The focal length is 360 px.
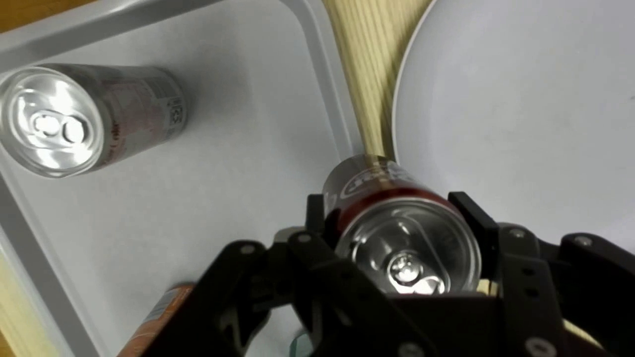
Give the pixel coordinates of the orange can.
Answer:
(160,321)

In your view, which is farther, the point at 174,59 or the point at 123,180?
the point at 123,180

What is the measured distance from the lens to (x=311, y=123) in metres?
0.274

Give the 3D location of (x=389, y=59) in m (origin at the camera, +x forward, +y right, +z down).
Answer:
(0.264, 0.050, -0.083)

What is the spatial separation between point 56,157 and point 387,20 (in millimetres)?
218

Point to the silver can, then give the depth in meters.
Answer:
(137, 111), 0.200 meters

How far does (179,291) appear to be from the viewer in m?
0.301

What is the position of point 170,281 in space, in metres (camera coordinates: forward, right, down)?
(0.314, -0.130, 0.093)

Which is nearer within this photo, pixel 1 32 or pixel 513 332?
pixel 513 332

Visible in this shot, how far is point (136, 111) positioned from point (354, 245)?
0.471 ft

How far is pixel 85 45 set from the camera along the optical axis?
0.262 metres

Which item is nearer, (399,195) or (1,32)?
(399,195)

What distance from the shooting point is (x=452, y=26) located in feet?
0.820

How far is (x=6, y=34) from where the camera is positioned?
0.249 metres

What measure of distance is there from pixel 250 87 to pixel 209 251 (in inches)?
5.55

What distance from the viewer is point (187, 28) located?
0.847 ft

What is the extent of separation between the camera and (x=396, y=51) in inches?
10.31

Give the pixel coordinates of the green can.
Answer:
(301,345)

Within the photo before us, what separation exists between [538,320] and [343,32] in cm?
22.9

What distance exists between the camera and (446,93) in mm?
265
